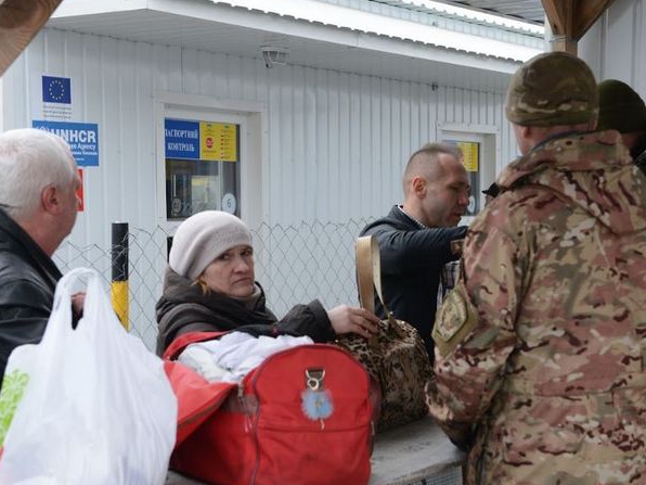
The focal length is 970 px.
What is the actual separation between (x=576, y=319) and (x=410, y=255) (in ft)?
3.76

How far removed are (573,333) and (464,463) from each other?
1.86ft

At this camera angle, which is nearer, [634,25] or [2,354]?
[2,354]

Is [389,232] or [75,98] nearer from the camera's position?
[389,232]

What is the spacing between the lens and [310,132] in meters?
8.52

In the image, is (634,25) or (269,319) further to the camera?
(634,25)

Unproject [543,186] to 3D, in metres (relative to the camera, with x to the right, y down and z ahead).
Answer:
(0.57, -0.15, 2.49)

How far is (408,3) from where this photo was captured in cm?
868

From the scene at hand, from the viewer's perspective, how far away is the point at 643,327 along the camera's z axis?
8.25 feet

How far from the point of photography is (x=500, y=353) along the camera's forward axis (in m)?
2.43

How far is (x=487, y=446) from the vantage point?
2.58 meters

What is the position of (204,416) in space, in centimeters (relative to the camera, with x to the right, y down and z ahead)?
(-28, 42, 233)

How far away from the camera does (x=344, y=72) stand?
891cm

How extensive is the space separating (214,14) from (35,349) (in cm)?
451

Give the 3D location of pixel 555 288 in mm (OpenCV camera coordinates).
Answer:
(591, 116, 2448)

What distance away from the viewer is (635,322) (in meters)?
2.50

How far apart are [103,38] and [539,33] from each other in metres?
4.70

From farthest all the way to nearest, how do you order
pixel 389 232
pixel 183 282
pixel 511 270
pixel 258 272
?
1. pixel 258 272
2. pixel 389 232
3. pixel 183 282
4. pixel 511 270

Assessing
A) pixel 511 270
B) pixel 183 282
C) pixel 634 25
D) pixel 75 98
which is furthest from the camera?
pixel 75 98

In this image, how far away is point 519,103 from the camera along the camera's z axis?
255 cm

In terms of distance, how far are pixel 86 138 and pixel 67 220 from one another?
4.16 meters

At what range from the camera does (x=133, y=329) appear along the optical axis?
711cm

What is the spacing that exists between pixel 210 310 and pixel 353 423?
26.2 inches
